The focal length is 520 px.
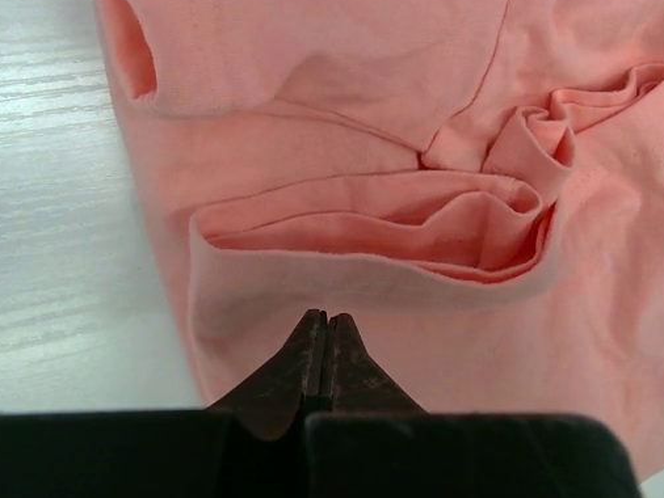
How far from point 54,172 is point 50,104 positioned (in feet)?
0.062

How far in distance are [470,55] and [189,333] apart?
118mm

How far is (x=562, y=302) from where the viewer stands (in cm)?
18.6

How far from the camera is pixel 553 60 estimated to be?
0.155 meters

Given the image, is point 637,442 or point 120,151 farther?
point 637,442

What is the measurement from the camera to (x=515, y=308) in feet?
0.581

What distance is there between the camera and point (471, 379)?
184 mm

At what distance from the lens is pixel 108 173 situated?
153 millimetres

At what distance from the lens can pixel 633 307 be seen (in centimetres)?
19.2

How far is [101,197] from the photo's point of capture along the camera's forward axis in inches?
6.08

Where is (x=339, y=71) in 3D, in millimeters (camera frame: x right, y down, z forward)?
(2, -47, 137)

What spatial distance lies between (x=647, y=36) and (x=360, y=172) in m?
0.103

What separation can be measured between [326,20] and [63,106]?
0.252 ft

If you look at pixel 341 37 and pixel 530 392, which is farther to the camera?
pixel 530 392

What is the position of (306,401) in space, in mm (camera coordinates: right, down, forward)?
(-4, 24, 81)

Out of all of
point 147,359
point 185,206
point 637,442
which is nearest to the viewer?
point 185,206

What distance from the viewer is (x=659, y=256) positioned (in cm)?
18.7

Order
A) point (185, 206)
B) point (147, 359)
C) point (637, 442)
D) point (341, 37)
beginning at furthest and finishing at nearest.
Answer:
point (637, 442)
point (147, 359)
point (185, 206)
point (341, 37)

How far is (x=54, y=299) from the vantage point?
0.159 metres

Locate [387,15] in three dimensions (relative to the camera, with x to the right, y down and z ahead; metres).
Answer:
(0.014, -0.060, 0.131)

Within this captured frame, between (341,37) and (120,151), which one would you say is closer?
(341,37)

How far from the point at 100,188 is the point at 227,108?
0.173 ft

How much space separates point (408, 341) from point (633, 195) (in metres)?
0.101
